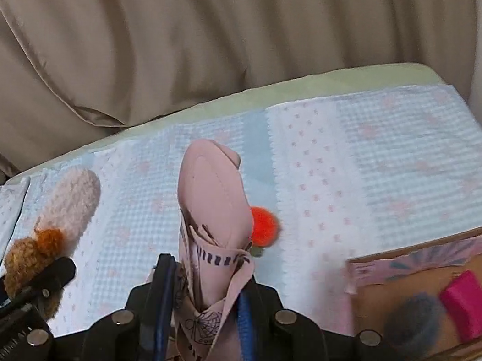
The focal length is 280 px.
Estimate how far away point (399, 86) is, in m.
0.54
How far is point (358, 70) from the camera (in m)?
0.63
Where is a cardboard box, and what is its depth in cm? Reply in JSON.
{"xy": [429, 260], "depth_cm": 28.2}
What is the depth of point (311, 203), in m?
0.48
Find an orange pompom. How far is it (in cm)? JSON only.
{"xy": [265, 225], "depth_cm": 45.9}
